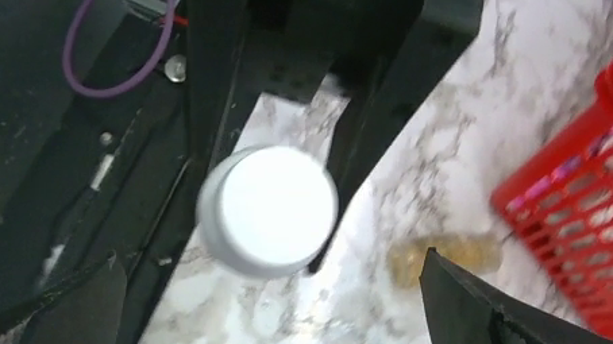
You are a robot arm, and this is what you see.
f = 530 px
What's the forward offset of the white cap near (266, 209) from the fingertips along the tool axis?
About 0.026m
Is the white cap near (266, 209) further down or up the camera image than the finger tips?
Up
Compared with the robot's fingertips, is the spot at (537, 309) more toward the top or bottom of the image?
Bottom
